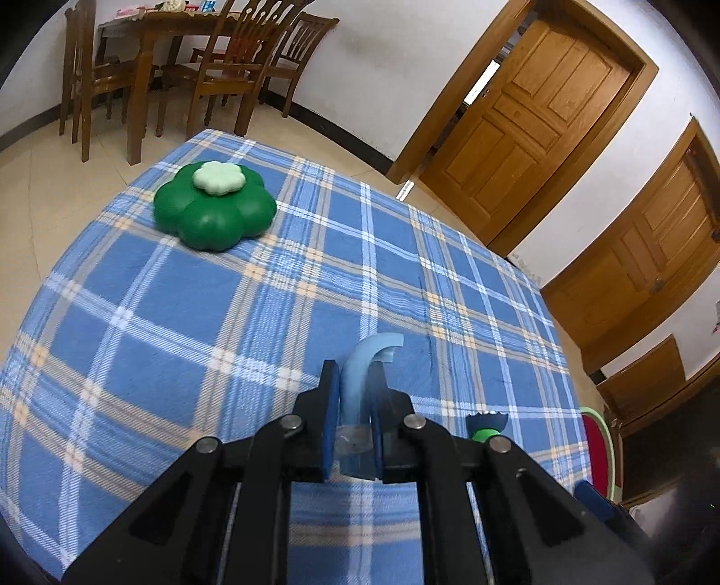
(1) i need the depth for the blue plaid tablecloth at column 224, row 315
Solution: 14.9 centimetres
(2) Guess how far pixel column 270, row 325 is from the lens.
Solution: 16.0 centimetres
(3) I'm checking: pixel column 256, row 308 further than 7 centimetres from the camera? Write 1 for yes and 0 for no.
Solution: 1
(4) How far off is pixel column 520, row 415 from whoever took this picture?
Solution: 20.8 centimetres
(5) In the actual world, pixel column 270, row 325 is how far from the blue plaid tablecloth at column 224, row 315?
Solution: 2.9 centimetres
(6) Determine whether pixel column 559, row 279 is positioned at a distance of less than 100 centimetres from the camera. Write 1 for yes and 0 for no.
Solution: 0
